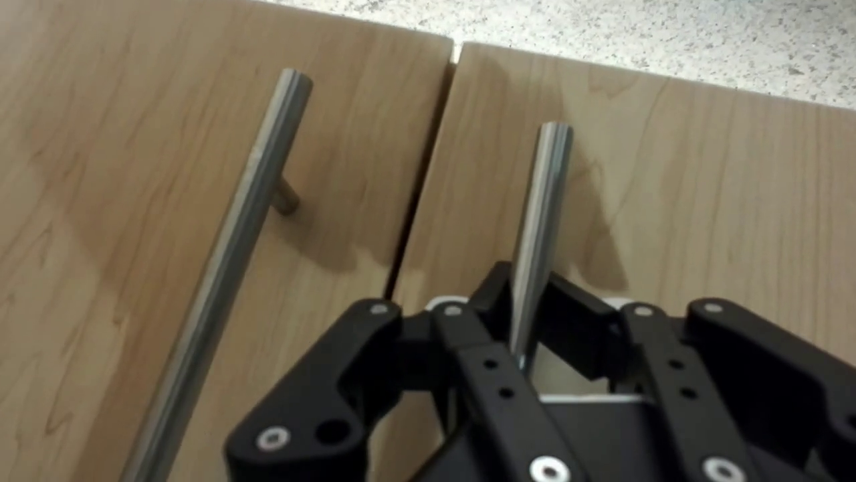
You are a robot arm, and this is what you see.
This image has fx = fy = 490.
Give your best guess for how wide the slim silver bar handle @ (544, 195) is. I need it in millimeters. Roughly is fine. 11 millimetres
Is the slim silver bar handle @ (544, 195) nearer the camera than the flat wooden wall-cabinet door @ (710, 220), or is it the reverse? The slim silver bar handle
